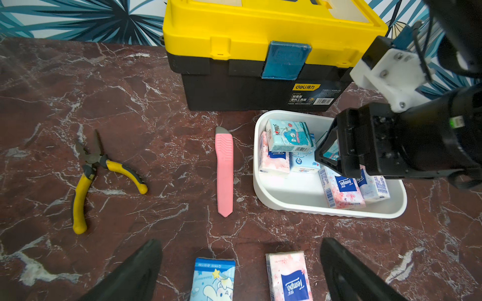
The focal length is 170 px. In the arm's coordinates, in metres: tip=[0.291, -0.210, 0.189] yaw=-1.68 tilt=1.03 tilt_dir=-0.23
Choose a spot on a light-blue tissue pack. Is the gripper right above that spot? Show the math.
Light-blue tissue pack: at (213, 280)
Where the gripper would land: (217, 254)
Gap right in the picture ≈ -0.004 m
Gap up in the picture ≈ -0.027 m
Picture right, in the arm's axes = (cos(yaw), sin(yaw)) = (cos(-1.68), sin(-1.68)) = (-0.109, -0.994)
Picture up, in the arm's axes = (-sin(yaw), cos(yaw)) = (0.994, -0.109)
Move = gap right * picture right + gap up * picture up = -0.004 * (-0.109, -0.994) + (-0.027) * (0.994, -0.109) = (-0.026, 0.007) m
Goal = tip + move = (0.291, -0.210) + (-0.026, 0.007) = (0.265, -0.203) m
Distance to move = sqrt((-0.026)^2 + 0.007^2) = 0.027 m
Lined up (within 0.02 m)? 0.027 >= 0.02, so no
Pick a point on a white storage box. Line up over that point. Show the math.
White storage box: at (293, 193)
Where the gripper would land: (217, 254)
Gap right in the picture ≈ 0.130 m
Gap up in the picture ≈ 0.088 m
Picture right, in the arm's axes = (cos(yaw), sin(yaw)) = (cos(-1.68), sin(-1.68)) = (-0.109, -0.994)
Picture up, in the arm's axes = (-sin(yaw), cos(yaw)) = (0.994, -0.109)
Move = gap right * picture right + gap up * picture up = 0.130 * (-0.109, -0.994) + 0.088 * (0.994, -0.109) = (0.073, -0.139) m
Goal = tip + move = (0.291, -0.210) + (0.073, -0.139) = (0.364, -0.349) m
Distance to move = sqrt(0.073^2 + (-0.139)^2) = 0.157 m
Lined up before moving (within 0.02 m)? 0.157 >= 0.02, so no
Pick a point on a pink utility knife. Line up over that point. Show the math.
Pink utility knife: at (225, 144)
Where the gripper would land: (217, 254)
Gap right in the picture ≈ 0.003 m
Gap up in the picture ≈ 0.165 m
Picture right, in the arm's axes = (cos(yaw), sin(yaw)) = (cos(-1.68), sin(-1.68)) = (-0.109, -0.994)
Picture up, in the arm's axes = (-sin(yaw), cos(yaw)) = (0.994, -0.109)
Move = gap right * picture right + gap up * picture up = 0.003 * (-0.109, -0.994) + 0.165 * (0.994, -0.109) = (0.164, -0.021) m
Goal = tip + move = (0.291, -0.210) + (0.164, -0.021) = (0.455, -0.231) m
Distance to move = sqrt(0.164^2 + (-0.021)^2) = 0.165 m
Lined up before moving (within 0.02 m)? 0.165 >= 0.02, so no
